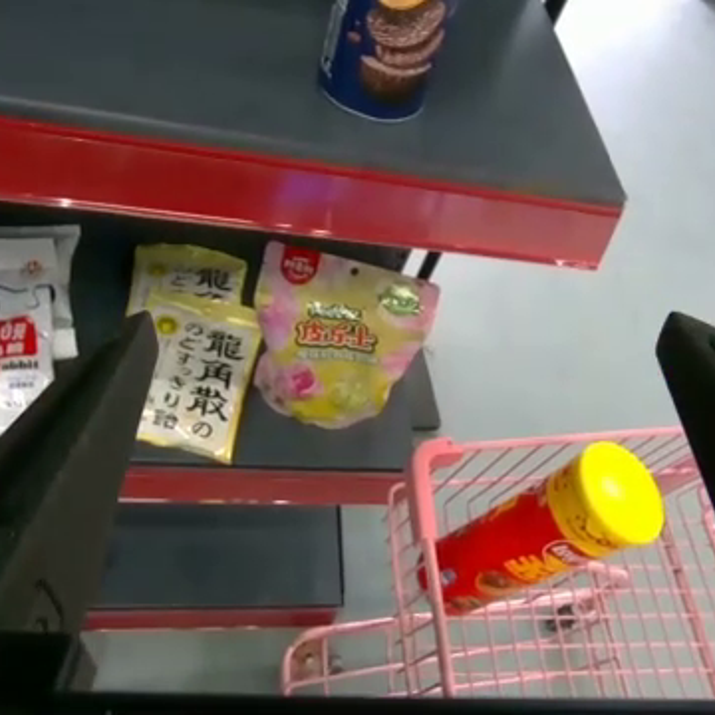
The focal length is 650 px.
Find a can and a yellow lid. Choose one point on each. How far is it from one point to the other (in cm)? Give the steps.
Can: at (586, 515), depth: about 40.9 cm
Yellow lid: at (618, 483), depth: about 41.9 cm
Gap in the image plane: about 3.0 cm
Depth gap = 41.9 - 40.9 = 1.0 cm
Distance = sqrt(gap in the image plane^2 + depth gap^2) = sqrt(3.0^2 + 1.0^2) = 3.2 cm
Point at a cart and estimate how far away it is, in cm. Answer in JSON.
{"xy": [604, 652], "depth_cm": 114.5}
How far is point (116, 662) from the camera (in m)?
0.998
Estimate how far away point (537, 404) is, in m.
1.538
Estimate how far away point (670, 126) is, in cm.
231.0
